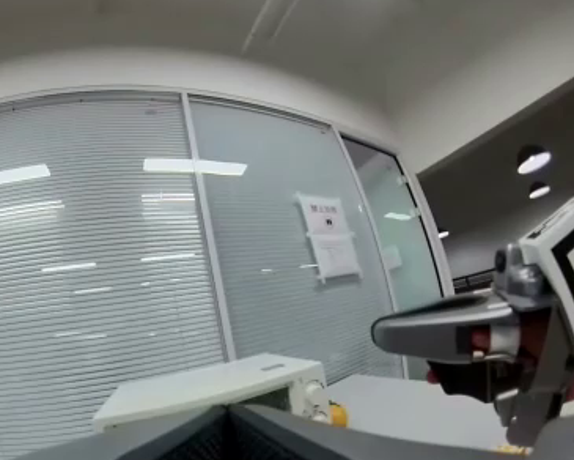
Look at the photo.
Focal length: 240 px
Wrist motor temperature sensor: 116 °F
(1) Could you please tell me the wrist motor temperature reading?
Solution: 116 °F
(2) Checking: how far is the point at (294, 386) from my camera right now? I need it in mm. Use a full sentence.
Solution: Along the camera's viewing axis, the point at (294, 386) is 367 millimeters out.
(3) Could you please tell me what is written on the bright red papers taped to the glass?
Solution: The papers taped to the glass are white, not bright red.
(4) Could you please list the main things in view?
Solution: Glass partition, blinds, paper signs, white appliance, robot gripper, ceiling lights
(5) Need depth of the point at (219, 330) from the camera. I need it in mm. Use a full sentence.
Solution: The picture puts the point at (219, 330) at a depth of 789 millimeters.
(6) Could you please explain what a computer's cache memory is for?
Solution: Cache memory keeps frequently used data close to the processor so it can be accessed quickly.
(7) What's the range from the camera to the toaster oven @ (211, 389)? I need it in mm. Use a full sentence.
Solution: In camera coordinates, the toaster oven @ (211, 389) has a depth of 320 millimeters.
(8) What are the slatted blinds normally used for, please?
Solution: Blocking light and giving privacy
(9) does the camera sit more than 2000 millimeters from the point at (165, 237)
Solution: No
